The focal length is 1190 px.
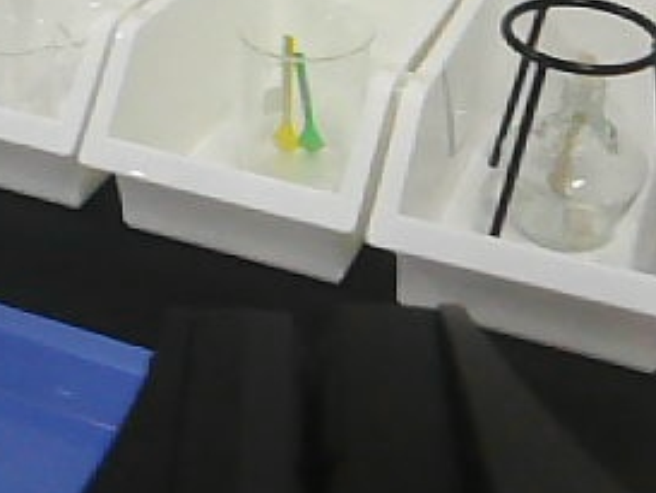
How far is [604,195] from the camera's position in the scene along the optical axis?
632 mm

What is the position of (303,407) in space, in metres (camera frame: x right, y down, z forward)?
(-0.002, 0.013, 0.101)

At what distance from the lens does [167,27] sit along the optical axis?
0.64 m

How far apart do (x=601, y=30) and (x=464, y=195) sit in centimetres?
11.9

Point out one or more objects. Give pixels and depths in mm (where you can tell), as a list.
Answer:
- beaker [301,90]
- conical flask [580,191]: 631 mm

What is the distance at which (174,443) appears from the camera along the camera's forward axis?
0.312ft

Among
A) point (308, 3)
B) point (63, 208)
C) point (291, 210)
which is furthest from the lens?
point (308, 3)

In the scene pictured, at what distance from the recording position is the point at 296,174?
2.280ft

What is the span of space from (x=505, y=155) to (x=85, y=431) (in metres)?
0.28

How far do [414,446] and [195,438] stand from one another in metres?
0.02

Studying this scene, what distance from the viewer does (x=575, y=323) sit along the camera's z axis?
57.4cm

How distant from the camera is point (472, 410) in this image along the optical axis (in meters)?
0.10

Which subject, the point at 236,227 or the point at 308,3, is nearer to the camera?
the point at 236,227

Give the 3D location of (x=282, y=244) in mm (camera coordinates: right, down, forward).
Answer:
(-23, -1, 620)

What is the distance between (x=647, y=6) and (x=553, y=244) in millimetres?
159

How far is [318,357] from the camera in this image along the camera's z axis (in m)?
0.11

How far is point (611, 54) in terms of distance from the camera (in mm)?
637
